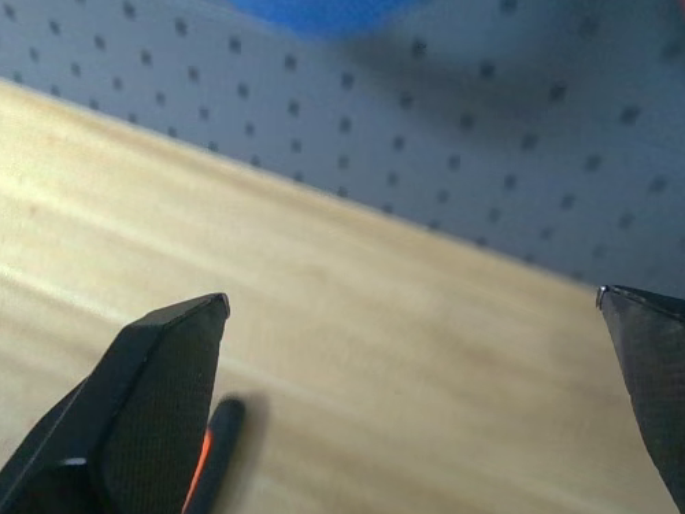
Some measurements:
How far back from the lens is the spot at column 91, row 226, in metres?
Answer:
0.268 metres
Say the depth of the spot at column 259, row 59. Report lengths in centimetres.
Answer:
22.3 centimetres
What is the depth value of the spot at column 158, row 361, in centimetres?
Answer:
7.6 centimetres
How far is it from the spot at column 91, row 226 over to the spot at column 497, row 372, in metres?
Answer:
0.206 metres
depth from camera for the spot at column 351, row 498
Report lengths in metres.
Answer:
0.214 metres
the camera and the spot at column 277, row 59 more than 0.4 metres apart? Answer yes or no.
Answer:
no
